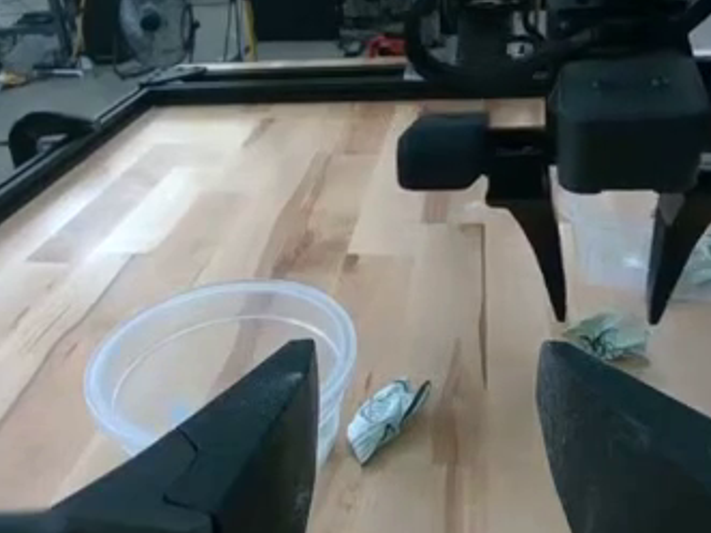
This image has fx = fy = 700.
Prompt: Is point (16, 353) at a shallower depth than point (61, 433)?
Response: No

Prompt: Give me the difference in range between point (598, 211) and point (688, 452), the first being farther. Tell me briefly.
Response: Estimated 37.4 centimeters.

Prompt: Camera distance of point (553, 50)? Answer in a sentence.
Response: The depth is 26.9 centimeters.

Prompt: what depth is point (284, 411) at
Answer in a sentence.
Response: It's about 8.0 centimeters away.

